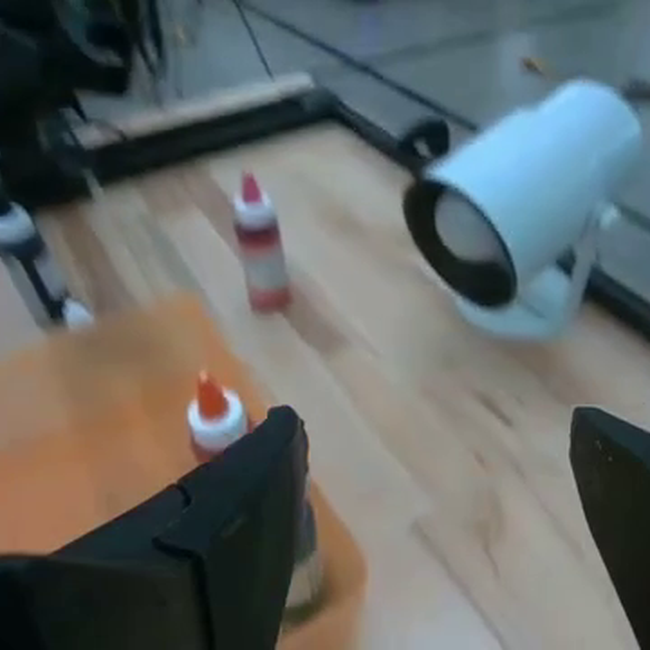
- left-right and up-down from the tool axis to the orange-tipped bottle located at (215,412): 9 centimeters left, 8 centimeters down.
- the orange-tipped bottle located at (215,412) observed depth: 27 centimeters.
